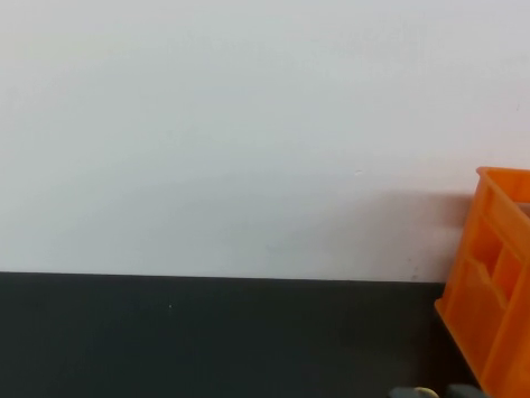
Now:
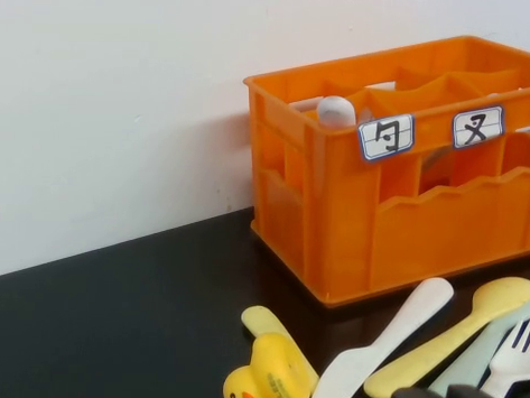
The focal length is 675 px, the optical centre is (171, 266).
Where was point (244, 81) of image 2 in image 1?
[477, 170]
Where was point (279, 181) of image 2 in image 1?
[485, 276]
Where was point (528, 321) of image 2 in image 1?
out of view
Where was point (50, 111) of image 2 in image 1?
[281, 149]
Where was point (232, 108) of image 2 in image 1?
[451, 187]
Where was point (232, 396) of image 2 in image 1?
out of view
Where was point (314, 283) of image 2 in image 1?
[491, 385]
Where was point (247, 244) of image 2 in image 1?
[425, 321]
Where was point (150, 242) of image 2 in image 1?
[329, 289]
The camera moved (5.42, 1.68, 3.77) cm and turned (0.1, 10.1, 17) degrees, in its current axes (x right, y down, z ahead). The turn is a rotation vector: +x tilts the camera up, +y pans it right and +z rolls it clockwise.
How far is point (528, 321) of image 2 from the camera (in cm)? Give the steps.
Same point in image 1: out of view, so can't triangulate
Estimated depth ~ 44.4 cm
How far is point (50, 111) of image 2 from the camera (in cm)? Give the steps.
Same point in image 1: (281, 149)
Lens distortion: small
With the camera's turn undone = (281, 149) rotated by (-0.1, -10.1, -17) degrees = (124, 142)
Disparity in x = 124 - 50 = 74 px
Pixels from centre = 124 - 171 = -47 px
Depth = (focal length * move right - pixels from centre * move ahead) / disparity = (675 * 5.42 - (-47) * 3.77) / 74 = (3658.5 - (-177.19)) / 74 = 3835.69 / 74 = 51.8 cm
